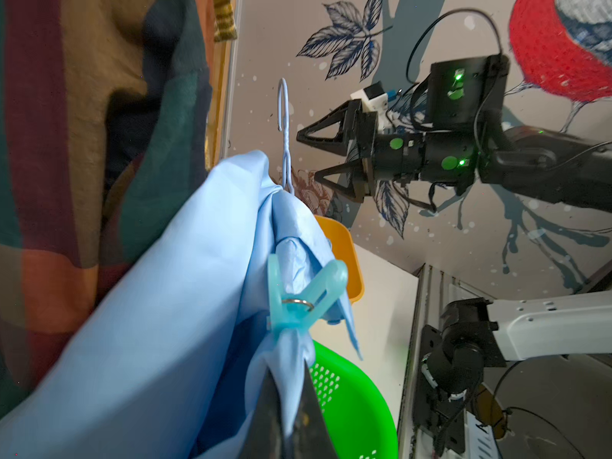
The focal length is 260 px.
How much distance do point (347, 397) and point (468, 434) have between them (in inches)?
9.03

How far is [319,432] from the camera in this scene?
0.063 m

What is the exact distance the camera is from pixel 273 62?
2.266 feet

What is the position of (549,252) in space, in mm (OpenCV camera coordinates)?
(531, 47, 627)

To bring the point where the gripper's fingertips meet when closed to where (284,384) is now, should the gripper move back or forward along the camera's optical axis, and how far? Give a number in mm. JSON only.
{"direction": "back", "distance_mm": 25}

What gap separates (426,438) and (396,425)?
0.043 m

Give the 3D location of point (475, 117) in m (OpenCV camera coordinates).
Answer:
(0.175, -0.111, 0.288)

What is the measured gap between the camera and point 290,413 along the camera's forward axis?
0.219ft

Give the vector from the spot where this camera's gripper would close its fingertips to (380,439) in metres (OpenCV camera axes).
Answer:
(0.088, 0.161, 0.194)

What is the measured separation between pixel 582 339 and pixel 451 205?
1.236ft

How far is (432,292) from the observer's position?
663 millimetres

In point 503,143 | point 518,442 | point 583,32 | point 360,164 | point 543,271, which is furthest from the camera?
point 543,271

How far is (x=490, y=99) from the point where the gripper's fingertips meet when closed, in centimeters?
32.0

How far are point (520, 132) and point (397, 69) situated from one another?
0.376 m

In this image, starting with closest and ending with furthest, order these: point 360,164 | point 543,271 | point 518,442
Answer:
point 360,164 → point 518,442 → point 543,271

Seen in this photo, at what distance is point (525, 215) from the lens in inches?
24.31

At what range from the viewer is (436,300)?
2.113 ft

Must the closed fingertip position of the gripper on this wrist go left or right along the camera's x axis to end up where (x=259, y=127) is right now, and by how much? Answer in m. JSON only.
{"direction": "left", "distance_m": 0.137}

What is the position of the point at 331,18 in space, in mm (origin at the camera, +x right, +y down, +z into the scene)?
(57, -458, 598)

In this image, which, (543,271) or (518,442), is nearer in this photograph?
(518,442)

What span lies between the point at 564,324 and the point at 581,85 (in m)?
0.417

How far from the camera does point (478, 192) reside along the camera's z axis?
63.5cm

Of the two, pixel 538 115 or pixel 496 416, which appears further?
pixel 538 115

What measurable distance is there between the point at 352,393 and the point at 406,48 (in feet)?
2.045

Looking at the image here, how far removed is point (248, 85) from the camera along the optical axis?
2.448 feet

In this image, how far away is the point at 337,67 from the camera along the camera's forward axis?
2.088 feet

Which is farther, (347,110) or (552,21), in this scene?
(552,21)
